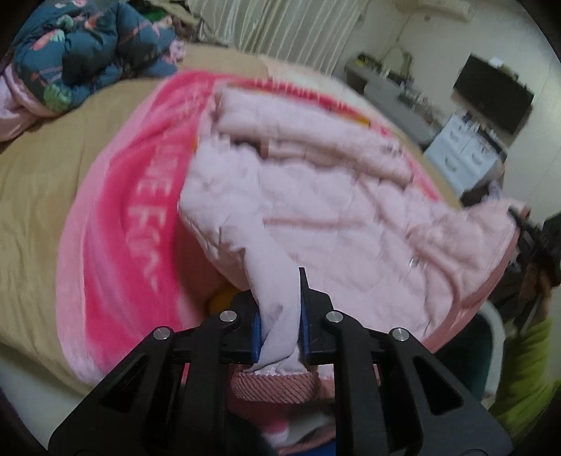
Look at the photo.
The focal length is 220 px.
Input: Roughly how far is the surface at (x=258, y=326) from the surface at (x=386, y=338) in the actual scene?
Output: 0.050 metres
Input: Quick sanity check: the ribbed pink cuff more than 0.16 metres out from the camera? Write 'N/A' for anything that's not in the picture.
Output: No
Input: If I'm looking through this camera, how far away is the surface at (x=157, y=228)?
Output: 0.217 metres
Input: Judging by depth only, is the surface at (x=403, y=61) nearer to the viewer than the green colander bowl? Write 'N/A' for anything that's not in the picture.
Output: N/A
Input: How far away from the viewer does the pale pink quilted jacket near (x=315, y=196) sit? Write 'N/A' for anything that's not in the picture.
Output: 0.303 metres
